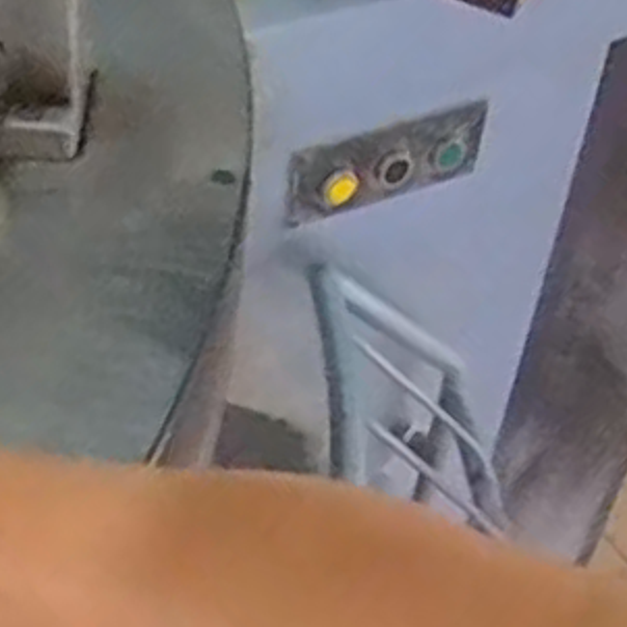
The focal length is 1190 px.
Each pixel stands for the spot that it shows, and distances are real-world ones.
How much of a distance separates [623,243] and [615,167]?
0.332ft

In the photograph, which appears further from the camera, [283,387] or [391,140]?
[283,387]

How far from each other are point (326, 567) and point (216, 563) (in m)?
0.031

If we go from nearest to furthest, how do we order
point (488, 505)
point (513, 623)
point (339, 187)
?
point (513, 623) < point (339, 187) < point (488, 505)

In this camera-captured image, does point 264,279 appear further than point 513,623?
Yes

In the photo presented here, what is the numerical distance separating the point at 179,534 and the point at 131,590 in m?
0.019

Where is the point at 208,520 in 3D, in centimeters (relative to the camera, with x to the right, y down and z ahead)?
(-2.9, 5.8, 34.2)

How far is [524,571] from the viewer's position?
347 millimetres

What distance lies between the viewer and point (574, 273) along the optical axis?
1143 mm

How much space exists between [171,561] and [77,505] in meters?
0.030

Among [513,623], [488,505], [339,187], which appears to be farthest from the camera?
[488,505]

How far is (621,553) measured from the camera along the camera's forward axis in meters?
1.912

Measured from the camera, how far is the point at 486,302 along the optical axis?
1063mm

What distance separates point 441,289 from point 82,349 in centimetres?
60.9

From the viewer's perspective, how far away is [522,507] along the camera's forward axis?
1.297 metres

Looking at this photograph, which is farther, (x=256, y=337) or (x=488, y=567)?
(x=256, y=337)

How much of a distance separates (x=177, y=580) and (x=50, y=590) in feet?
0.111

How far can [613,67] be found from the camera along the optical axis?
94.8cm

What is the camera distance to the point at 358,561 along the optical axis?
345 mm

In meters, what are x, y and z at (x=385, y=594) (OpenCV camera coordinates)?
(0.020, 0.078, 0.340)

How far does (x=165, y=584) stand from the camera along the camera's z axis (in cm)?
33.5

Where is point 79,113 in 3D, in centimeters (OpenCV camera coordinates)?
(-10.8, -9.3, 54.9)

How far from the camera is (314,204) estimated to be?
81.0cm
